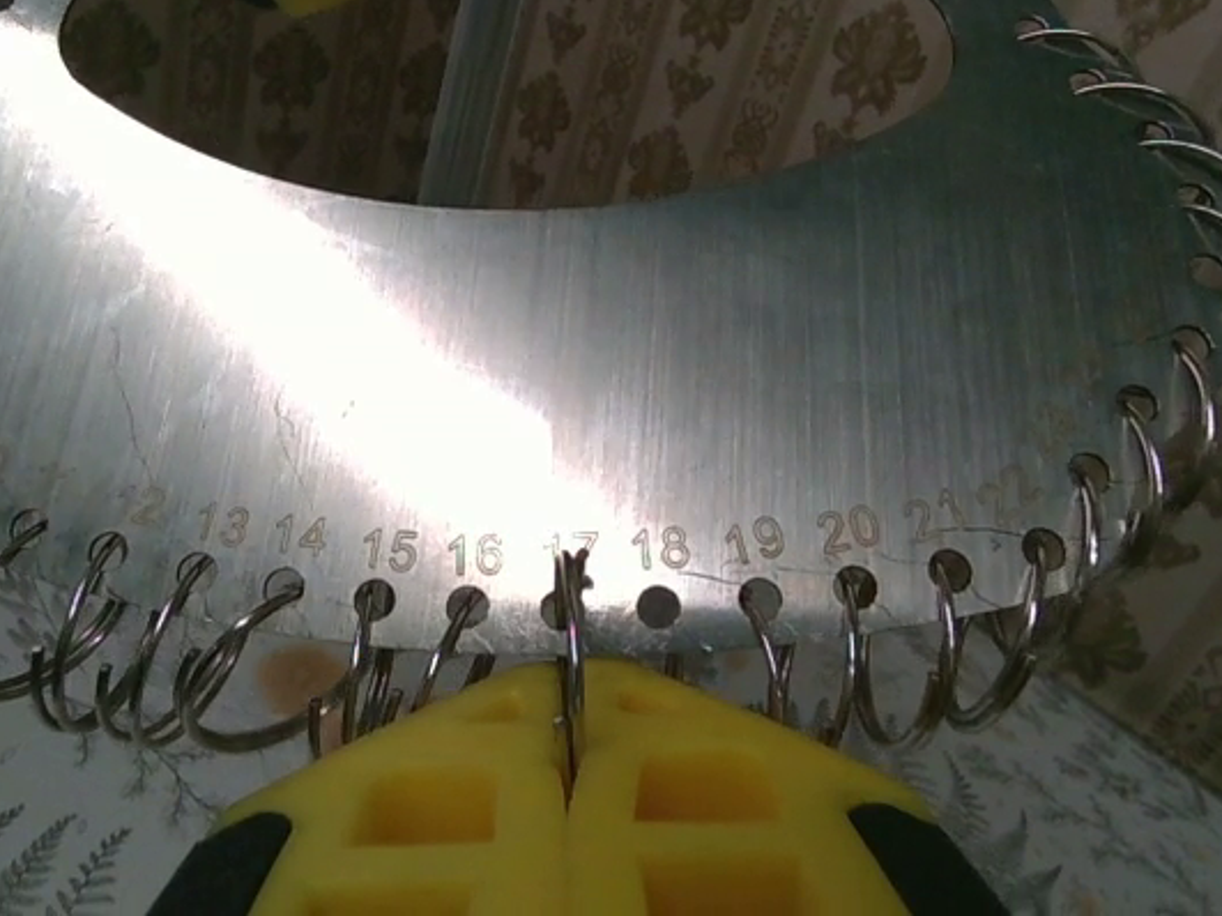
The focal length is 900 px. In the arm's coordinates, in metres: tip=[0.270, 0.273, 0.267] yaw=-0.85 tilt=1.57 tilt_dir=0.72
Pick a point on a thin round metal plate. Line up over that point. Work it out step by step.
Thin round metal plate: at (505, 341)
Going straight down, the gripper lands at: (565, 705)
Error right in the picture ≈ -0.014 m
Error up in the picture ≈ 0.025 m
Picture right, in the arm's axes = (cos(yaw), sin(yaw)) = (cos(-0.85), sin(-0.85)) = (0.660, -0.751)
Picture up, in the arm's axes = (-sin(yaw), cos(yaw)) = (0.751, 0.660)
Move = error right × picture right + error up × picture up = -0.014 × (0.660, -0.751) + 0.025 × (0.751, 0.660) = (0.010, 0.027) m
Goal = tip + move = (0.270, 0.273) + (0.010, 0.027) = (0.280, 0.300) m
Length of the move = √(0.010² + 0.027²) = 0.029 m
Lined up already (within 0.02 m)? 0.029 ≥ 0.02, so no
